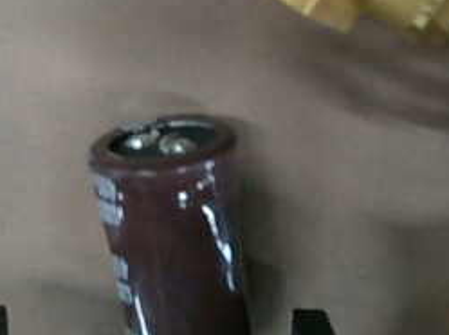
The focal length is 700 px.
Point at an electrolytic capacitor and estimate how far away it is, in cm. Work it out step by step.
Pixel: (163, 172)
Endpoints: (118, 286), (242, 272)
Apparent size = √((242 − 118)² + (286 − 272)²) = 125 px
Actual size ≈ 2.4 cm
Distance = focal length × actual size ÷ apparent size = 700 × 2.4 ÷ 125 = 13.4 cm
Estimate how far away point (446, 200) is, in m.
0.151
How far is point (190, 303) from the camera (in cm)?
13.4
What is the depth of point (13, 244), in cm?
16.5
